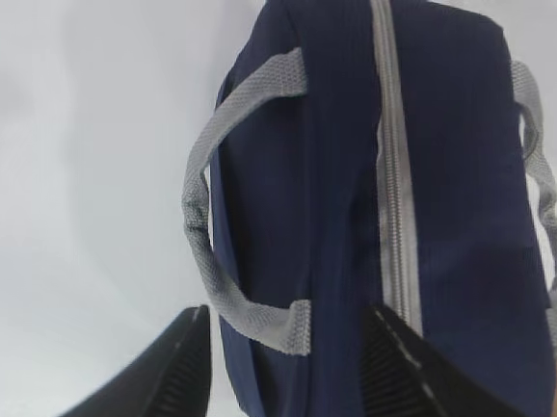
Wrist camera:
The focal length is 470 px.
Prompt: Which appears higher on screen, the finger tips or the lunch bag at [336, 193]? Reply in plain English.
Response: The lunch bag at [336, 193] is higher in the picture.

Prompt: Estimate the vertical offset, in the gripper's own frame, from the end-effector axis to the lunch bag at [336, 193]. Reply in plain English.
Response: Approximately 3 cm up.

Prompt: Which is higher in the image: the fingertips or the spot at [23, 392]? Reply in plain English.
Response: The fingertips are higher in the image.

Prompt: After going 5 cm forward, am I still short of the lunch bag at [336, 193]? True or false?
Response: False.

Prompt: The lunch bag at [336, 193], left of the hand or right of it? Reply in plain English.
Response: It's right for the lunch bag at [336, 193].

